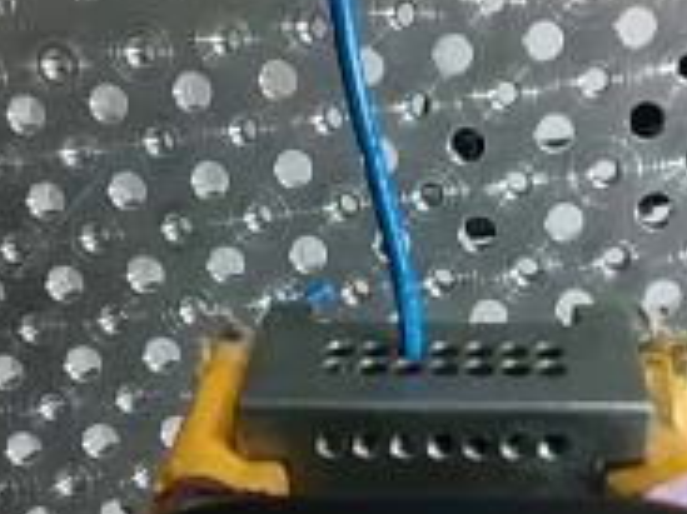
Operator: What's the camera depth reading for point [99, 80]?
Robot: 27.3 centimetres.
Operator: What's the camera depth reading for point [448, 99]?
Robot: 26.0 centimetres.
Operator: What's the camera depth reading for point [456, 433]?
Robot: 12.1 centimetres.
